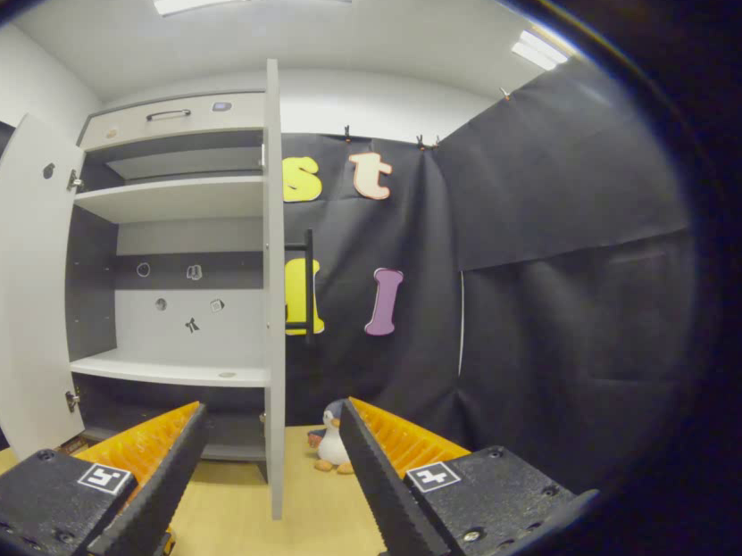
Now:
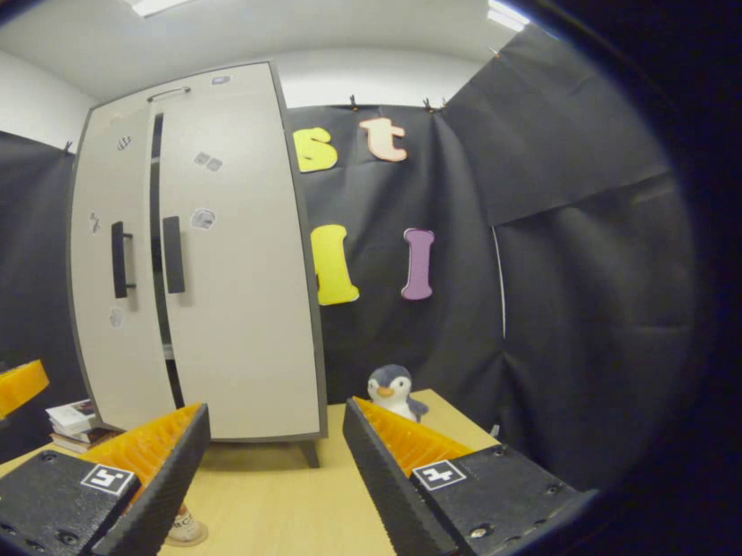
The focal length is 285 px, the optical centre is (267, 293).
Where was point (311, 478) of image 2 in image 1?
[267, 492]
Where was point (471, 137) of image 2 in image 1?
[457, 181]
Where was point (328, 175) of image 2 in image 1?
[309, 207]
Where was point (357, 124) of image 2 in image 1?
[347, 157]
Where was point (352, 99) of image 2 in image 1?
[346, 130]
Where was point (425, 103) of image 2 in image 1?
[418, 139]
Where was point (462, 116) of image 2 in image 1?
[453, 157]
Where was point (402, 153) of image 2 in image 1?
[385, 191]
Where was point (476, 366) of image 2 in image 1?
[429, 399]
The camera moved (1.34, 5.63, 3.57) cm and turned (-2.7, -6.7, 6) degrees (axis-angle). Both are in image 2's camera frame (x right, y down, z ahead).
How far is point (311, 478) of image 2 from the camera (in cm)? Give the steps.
In image 1: (267, 492)
Lens distortion: too large to triangulate
Depth ≈ 52.0 cm
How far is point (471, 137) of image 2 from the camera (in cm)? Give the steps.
In image 1: (457, 181)
Lens distortion: too large to triangulate
Depth ≈ 77.0 cm
